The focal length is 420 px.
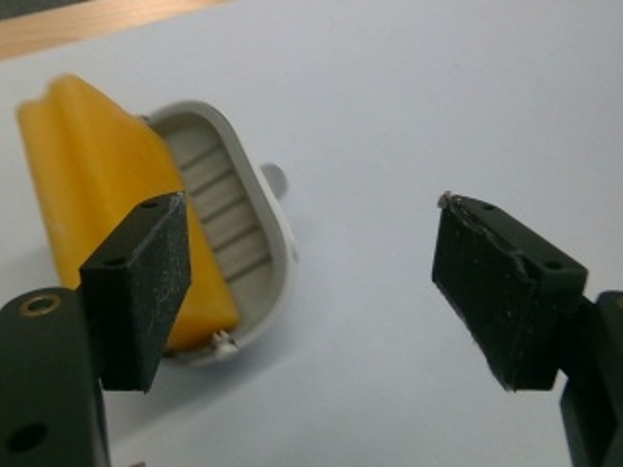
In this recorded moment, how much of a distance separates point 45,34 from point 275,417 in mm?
307

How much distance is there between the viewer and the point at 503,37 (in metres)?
0.374

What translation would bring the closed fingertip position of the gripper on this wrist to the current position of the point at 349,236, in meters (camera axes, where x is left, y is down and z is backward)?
(-0.019, -0.005, -0.145)

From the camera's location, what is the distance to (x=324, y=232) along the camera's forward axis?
0.256 metres

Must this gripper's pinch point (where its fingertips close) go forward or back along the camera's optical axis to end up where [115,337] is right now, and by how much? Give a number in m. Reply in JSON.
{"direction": "back", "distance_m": 0.037}

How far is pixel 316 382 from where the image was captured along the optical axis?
21.7cm

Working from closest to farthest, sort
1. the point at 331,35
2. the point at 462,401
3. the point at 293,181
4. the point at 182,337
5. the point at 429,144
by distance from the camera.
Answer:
the point at 182,337, the point at 462,401, the point at 293,181, the point at 429,144, the point at 331,35

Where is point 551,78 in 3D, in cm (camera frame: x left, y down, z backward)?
(-19.6, -12.7, -35.7)

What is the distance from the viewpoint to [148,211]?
0.311 ft

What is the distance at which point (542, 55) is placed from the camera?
36.8 cm

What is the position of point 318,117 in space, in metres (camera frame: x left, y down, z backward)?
(-0.004, -0.080, -0.294)

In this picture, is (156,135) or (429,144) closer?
(156,135)

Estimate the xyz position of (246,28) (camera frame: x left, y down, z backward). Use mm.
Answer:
(51, -158, -320)

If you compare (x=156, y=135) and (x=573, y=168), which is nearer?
(x=156, y=135)

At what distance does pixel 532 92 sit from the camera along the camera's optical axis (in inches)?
13.63

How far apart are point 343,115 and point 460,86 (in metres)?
0.105

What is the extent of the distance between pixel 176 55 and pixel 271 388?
235 millimetres

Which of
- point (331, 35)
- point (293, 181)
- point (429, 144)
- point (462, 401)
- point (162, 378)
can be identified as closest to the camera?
point (162, 378)

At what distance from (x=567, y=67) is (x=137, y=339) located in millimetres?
412

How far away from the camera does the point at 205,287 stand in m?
0.173

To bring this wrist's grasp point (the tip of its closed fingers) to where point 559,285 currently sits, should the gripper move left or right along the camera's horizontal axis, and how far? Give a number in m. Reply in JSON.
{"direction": "right", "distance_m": 0.040}

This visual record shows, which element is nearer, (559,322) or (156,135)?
(559,322)

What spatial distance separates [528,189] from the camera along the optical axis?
30.1 cm

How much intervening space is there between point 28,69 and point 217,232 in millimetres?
190

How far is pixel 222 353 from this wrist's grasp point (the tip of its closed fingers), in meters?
0.084

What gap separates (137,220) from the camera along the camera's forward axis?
0.295ft

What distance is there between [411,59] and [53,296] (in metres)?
0.331
